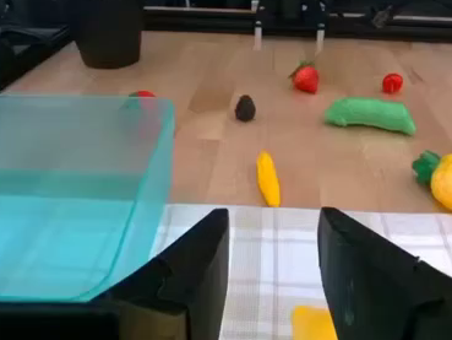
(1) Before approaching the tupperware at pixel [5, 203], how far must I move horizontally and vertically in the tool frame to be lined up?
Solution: Left: 19.6 centimetres, down: 8.4 centimetres.
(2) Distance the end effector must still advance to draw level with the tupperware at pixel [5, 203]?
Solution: Around 18.2 centimetres.
